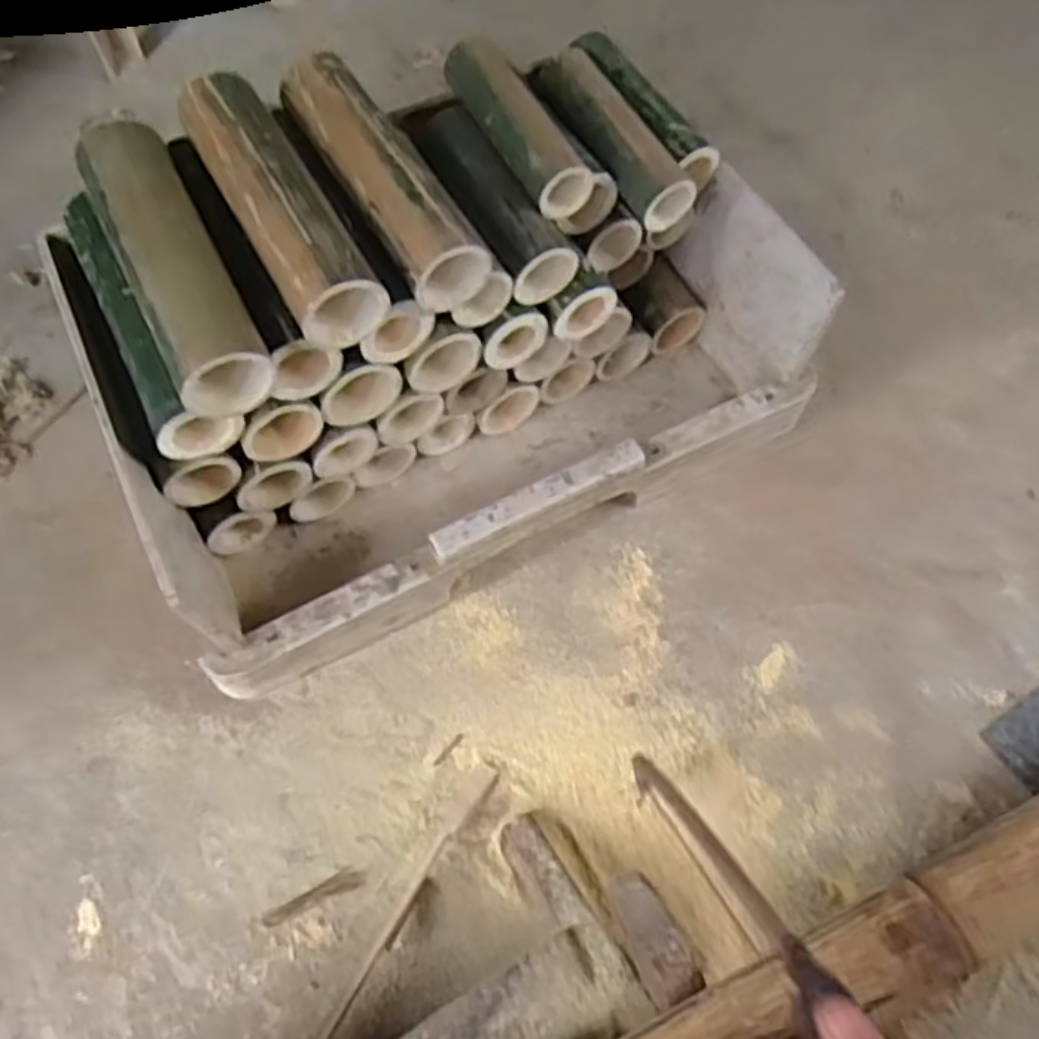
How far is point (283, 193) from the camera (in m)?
0.66
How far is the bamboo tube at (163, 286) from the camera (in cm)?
66.9
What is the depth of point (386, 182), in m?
0.68
